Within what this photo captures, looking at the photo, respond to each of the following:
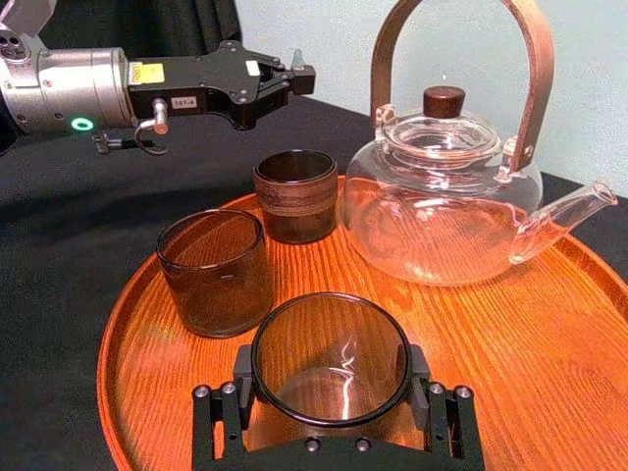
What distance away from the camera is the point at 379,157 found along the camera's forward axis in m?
0.279

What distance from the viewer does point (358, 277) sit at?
0.293m

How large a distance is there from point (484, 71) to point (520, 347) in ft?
1.153

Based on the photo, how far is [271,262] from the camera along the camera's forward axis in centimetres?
31.7

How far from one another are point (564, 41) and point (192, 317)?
0.420 m

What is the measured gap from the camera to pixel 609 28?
13.36 inches

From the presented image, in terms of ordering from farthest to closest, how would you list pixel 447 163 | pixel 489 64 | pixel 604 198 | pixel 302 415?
pixel 489 64
pixel 447 163
pixel 604 198
pixel 302 415

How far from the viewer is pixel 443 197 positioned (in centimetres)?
24.7

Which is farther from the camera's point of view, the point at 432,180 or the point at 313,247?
the point at 313,247

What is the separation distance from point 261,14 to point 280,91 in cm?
62.4

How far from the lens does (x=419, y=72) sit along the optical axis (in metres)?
0.528

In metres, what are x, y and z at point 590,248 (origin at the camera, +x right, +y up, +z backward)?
(0.216, -0.006, -0.302)

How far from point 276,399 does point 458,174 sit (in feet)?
0.579

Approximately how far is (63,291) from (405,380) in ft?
0.949

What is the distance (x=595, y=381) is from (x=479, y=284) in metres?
0.090

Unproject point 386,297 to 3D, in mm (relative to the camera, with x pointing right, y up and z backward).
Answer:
(49, -39, -272)

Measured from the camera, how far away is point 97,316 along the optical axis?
0.940ft

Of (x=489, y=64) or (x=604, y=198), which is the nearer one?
(x=604, y=198)

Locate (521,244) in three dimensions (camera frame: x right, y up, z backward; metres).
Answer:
(0.133, -0.002, -0.248)

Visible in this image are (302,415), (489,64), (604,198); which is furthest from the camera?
(489,64)

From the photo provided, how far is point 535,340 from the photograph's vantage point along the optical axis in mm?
232

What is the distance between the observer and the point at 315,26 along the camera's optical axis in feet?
2.233
